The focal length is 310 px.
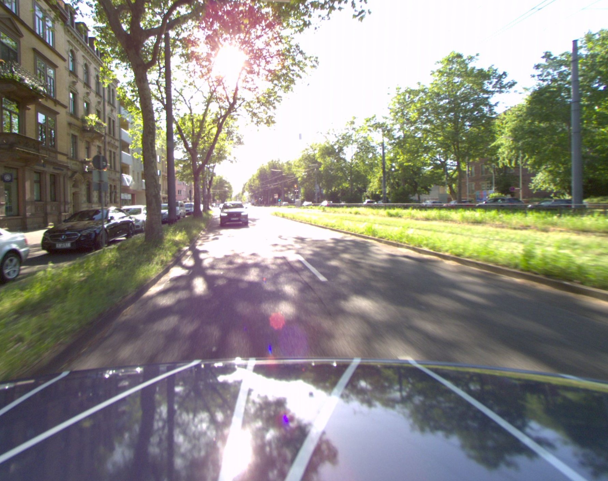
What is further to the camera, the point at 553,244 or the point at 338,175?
the point at 338,175

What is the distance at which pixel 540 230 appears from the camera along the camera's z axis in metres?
13.4

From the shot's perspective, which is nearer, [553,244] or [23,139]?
[553,244]

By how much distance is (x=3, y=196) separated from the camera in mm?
14676

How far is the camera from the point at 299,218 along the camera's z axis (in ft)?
73.8

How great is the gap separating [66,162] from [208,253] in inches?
788

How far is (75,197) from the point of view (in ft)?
75.1

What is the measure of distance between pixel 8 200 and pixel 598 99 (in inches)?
1576

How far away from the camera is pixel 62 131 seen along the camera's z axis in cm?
2049

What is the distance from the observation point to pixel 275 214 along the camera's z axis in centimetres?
3227

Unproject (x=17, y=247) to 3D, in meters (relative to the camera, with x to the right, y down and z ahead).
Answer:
(-6.38, 0.20, 6.03)

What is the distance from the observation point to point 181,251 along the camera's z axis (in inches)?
375

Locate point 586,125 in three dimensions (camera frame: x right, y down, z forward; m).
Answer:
(21.51, -9.17, 27.26)

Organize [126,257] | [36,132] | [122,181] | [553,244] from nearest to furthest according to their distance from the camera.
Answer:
1. [126,257]
2. [553,244]
3. [36,132]
4. [122,181]

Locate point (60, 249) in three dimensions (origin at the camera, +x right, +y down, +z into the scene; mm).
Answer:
(-7746, 339, 8831)

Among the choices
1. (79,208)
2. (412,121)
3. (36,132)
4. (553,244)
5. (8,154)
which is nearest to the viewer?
(553,244)

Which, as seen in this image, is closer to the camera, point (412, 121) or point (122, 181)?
point (122, 181)

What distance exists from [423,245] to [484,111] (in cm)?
3063

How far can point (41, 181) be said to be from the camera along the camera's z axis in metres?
18.6

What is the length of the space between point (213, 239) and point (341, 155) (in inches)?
1893

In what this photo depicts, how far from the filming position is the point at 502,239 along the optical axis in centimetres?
1091

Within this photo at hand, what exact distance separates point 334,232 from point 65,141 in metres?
22.2

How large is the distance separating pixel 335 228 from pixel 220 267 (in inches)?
331
